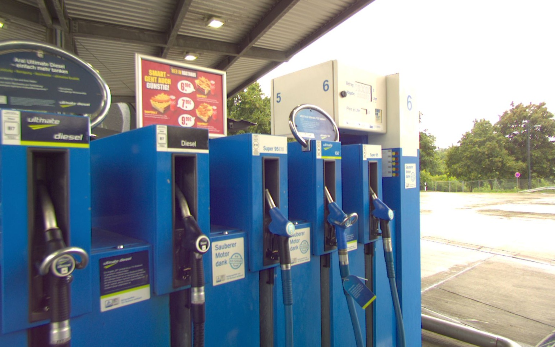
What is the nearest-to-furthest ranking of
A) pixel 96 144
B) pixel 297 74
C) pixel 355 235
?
pixel 96 144, pixel 297 74, pixel 355 235

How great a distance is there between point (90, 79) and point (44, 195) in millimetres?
677

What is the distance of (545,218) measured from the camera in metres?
14.1

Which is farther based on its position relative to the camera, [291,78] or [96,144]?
[291,78]

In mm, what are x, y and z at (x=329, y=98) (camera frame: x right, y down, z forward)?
(291, -405, 2033)

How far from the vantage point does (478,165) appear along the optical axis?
5192cm

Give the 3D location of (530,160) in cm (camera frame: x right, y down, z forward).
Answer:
(3463, -176, 5145)

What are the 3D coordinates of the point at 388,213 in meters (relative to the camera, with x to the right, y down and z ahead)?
(4.49, 1.57, 14.92)

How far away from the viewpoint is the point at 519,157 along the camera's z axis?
52925 mm

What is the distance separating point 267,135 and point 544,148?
61286mm

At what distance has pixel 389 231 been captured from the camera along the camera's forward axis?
10.4 metres

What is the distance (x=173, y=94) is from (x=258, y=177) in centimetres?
63

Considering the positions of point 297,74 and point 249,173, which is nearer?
point 249,173

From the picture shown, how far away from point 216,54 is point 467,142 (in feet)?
197

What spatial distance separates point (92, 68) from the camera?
3.35 feet

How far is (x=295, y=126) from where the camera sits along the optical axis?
6.32ft

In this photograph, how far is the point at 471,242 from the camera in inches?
330

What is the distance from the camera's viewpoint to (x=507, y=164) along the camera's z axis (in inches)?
1968

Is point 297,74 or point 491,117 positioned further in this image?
point 491,117

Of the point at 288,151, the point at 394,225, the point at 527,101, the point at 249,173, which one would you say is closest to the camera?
the point at 288,151

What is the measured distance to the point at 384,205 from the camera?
2009 cm

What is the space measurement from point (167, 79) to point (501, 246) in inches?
340

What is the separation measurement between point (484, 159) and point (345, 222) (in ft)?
153
